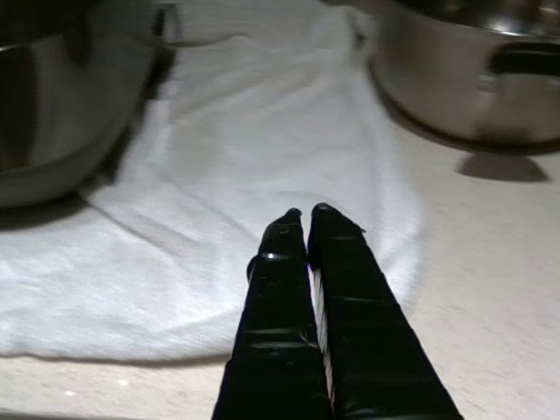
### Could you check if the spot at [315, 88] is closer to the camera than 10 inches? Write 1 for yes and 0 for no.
0

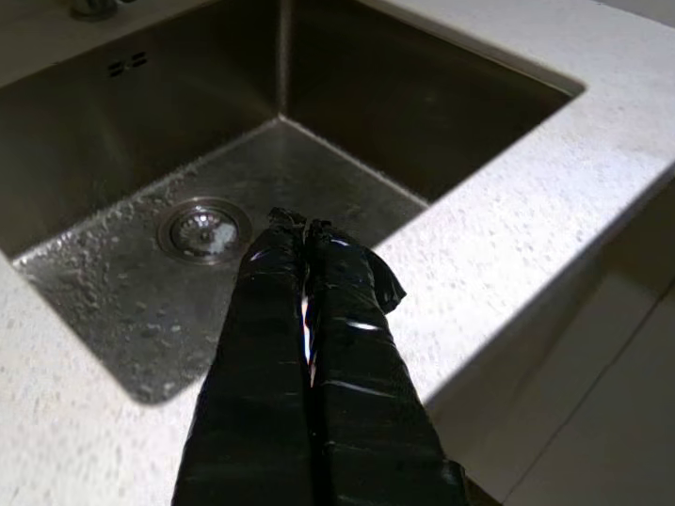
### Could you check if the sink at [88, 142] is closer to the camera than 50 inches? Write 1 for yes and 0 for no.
1

